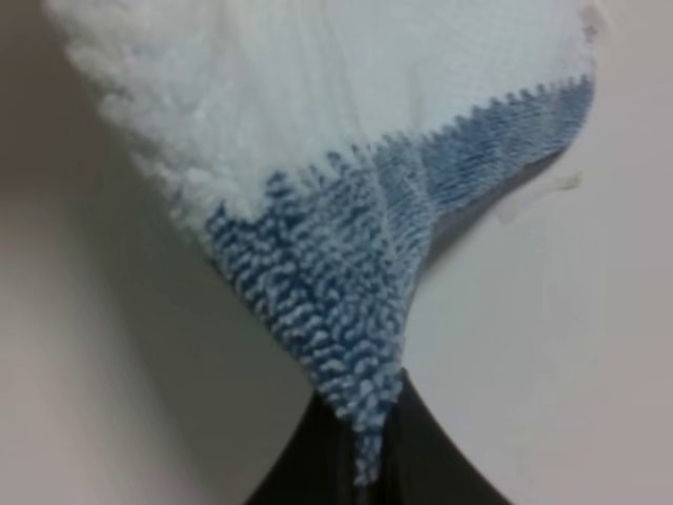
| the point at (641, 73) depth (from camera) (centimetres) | 35.5 |
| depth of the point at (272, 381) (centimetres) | 28.6 |
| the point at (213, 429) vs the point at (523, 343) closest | point at (213, 429) |
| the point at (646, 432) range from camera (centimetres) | 35.5 |
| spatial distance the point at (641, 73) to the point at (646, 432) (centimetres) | 19.7 |
